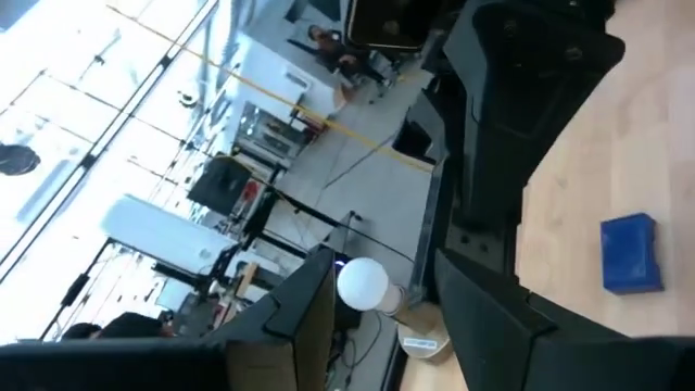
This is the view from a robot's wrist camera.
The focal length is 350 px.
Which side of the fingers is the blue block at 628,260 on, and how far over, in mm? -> Right 208 millimeters
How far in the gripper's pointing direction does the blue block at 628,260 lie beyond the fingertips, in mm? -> 145 millimeters
